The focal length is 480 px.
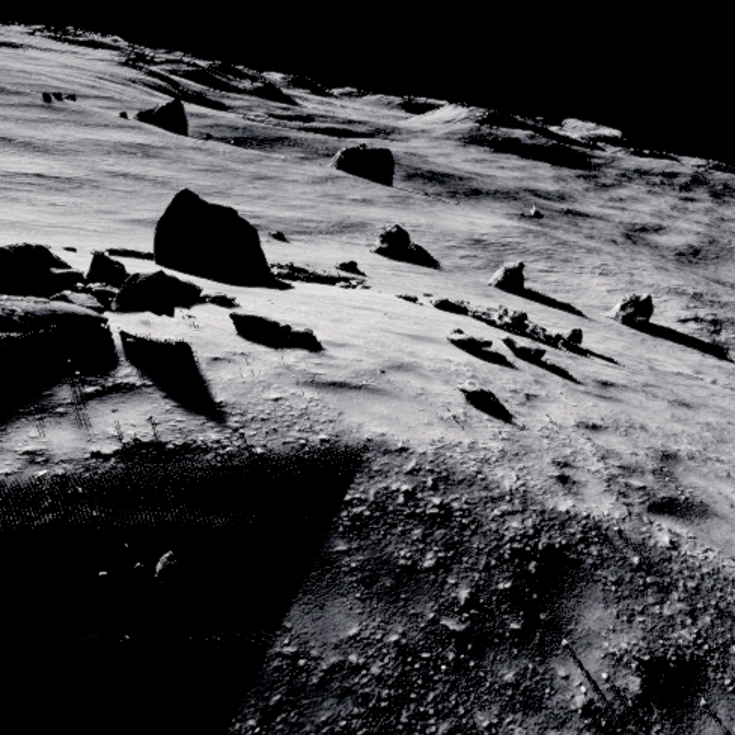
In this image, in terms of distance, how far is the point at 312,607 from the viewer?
3301mm

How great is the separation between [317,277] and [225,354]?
44.2 ft

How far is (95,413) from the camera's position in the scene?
13.8ft

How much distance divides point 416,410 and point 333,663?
10.3ft

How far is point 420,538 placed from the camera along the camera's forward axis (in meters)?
3.92

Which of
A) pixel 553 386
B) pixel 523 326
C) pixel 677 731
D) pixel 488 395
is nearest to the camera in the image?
pixel 677 731

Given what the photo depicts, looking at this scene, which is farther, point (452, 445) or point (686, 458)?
point (686, 458)

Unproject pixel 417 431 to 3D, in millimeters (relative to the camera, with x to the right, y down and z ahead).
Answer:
(561, 688, 5168)

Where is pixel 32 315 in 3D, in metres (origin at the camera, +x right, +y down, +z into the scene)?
(-3.23, -0.51, 4.95)

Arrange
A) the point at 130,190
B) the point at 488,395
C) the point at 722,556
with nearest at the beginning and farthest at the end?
the point at 722,556 < the point at 488,395 < the point at 130,190

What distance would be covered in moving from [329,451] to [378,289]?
58.1 ft

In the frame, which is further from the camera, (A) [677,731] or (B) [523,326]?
(B) [523,326]

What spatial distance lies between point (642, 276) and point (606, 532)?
52237 millimetres

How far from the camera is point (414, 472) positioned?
4518 mm

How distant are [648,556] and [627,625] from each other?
86 centimetres

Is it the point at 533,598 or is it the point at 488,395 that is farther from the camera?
the point at 488,395

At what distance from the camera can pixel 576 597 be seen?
3.73 meters

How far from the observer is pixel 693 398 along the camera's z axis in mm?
12437

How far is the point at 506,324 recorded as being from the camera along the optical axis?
15.1 meters

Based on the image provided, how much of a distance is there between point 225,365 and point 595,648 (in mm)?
4491

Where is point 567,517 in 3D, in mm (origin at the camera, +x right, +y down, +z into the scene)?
(1889, 1410, 4414)

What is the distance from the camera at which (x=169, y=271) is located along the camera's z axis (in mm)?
13242

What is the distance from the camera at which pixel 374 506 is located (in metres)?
4.09
